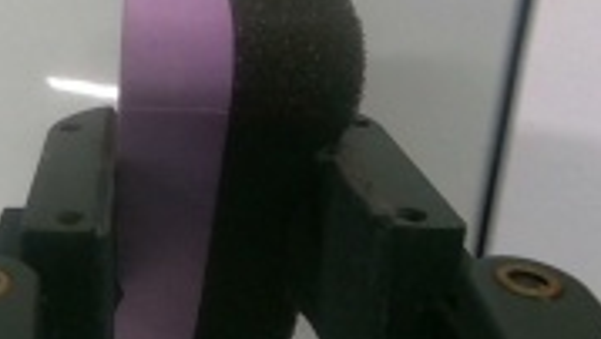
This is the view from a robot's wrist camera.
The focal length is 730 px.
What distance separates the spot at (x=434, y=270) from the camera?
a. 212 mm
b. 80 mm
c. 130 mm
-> b
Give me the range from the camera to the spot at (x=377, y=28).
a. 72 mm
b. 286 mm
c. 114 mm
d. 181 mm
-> d
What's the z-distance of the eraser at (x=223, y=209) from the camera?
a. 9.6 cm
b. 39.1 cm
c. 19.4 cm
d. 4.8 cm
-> a
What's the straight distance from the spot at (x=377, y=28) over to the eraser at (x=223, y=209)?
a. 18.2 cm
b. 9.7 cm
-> b
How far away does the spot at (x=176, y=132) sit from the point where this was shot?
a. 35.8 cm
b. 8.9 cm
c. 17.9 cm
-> b
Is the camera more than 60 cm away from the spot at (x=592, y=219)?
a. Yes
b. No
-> b
